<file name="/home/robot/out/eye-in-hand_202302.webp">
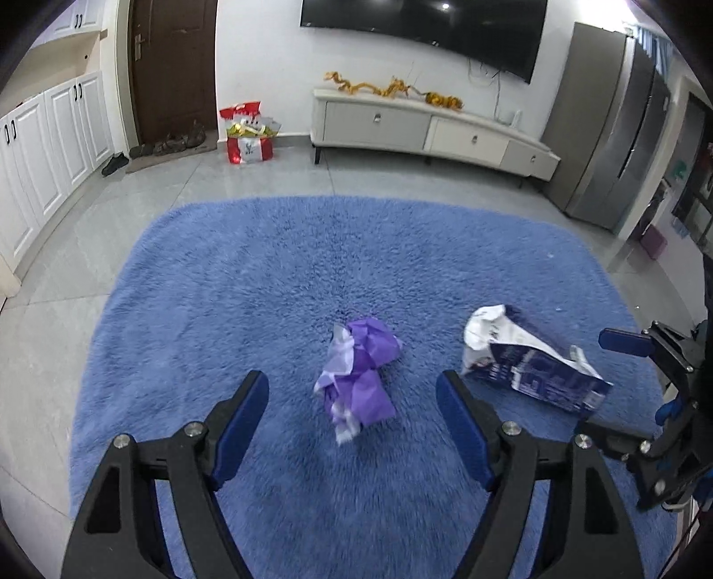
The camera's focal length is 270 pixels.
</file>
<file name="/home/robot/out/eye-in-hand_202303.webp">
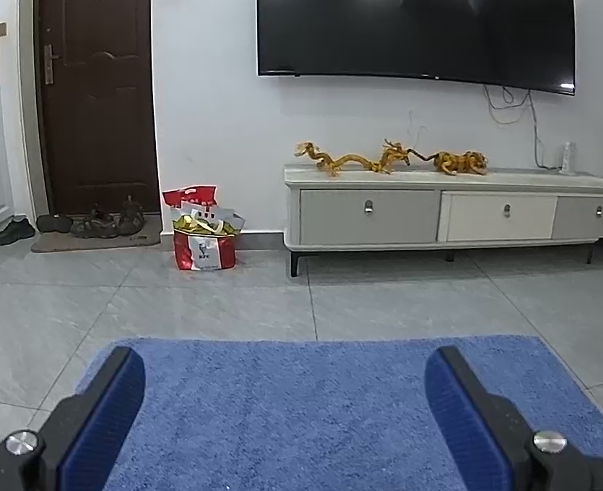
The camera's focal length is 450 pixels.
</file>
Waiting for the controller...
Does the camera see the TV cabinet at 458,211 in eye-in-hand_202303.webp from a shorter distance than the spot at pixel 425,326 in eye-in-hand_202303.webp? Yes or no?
No
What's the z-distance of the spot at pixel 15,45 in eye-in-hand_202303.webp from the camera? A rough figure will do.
81 in
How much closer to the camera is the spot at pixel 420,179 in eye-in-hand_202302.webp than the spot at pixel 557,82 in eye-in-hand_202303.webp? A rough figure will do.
16 in
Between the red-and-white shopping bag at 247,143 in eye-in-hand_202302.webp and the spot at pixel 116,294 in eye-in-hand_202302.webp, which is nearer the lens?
The spot at pixel 116,294 in eye-in-hand_202302.webp
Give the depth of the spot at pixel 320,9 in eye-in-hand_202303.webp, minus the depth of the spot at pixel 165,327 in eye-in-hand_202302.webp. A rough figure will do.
59 in
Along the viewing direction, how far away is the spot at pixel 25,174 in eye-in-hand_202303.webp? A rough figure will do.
92 in
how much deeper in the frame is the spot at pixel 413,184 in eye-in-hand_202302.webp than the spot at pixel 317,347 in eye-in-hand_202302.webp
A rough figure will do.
47 in
